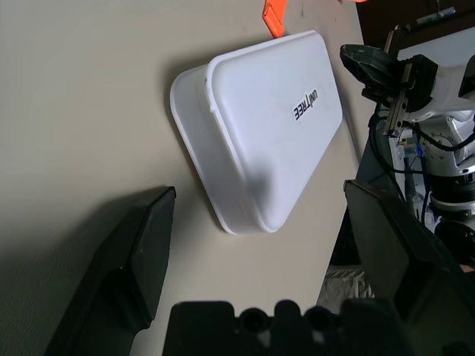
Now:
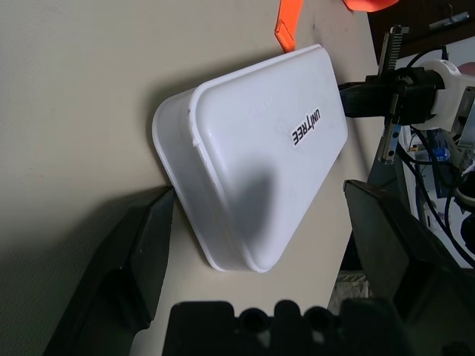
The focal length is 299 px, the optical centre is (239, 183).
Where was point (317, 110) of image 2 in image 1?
[314, 90]
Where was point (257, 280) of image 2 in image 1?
[262, 252]
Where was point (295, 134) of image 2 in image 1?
[296, 110]
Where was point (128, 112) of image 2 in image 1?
[147, 85]
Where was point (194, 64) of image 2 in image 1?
[202, 45]
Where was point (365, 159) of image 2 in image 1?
[358, 147]
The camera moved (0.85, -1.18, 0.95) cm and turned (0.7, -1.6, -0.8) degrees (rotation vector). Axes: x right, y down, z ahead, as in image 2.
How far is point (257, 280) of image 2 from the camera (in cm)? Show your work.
Same point in image 1: (262, 252)
Lens distortion: small
Corrected for the turn = (262, 252) rotated by (-0.7, 1.6, 0.8) degrees = (270, 256)
Parallax in y = 256 - 280 = -24 px
Pixels from centre = 256 - 183 = 73 px
Depth = (focal length × move down - pixels from centre × move ahead) / parallax = (299 × (-1.18) - 73 × 0.95) / (-24) = (-352.82 - 69.35) / (-24) = -422.17 / (-24) = 17.6 cm
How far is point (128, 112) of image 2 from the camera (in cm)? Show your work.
Same point in image 1: (147, 85)
Lens distortion: small
Corrected for the turn = (147, 85) rotated by (-0.7, 1.6, 0.8) degrees = (158, 89)
Parallax in x = 158 - 128 = 30 px
Pixels from centre = 158 - 239 = -81 px
Depth = (focal length × move right - pixels from centre × move ahead) / parallax = (299 × 0.85 - (-81) × 0.95) / 30 = (254.15 - (-76.95)) / 30 = 331.1 / 30 = 11.0 cm
